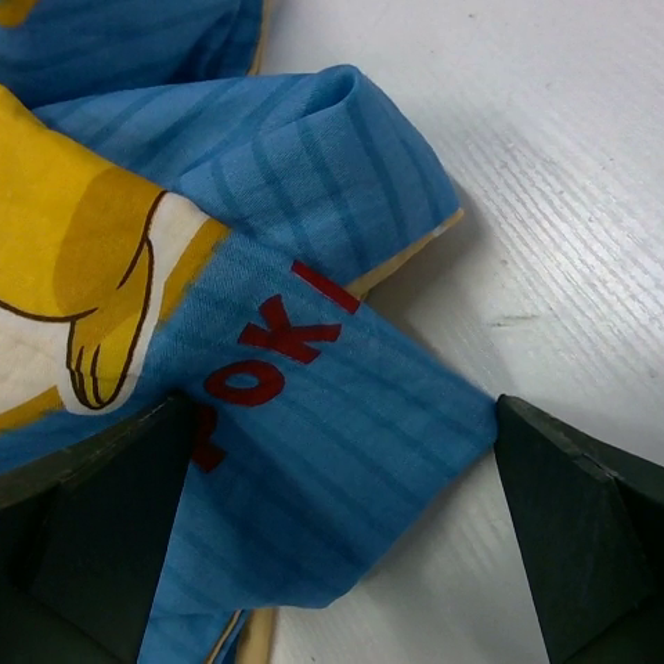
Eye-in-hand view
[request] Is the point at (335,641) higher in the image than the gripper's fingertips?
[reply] No
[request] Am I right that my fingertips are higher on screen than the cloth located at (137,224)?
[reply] No
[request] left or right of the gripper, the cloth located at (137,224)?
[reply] Left
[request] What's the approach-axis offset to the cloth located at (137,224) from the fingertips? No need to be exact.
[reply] 2 centimeters
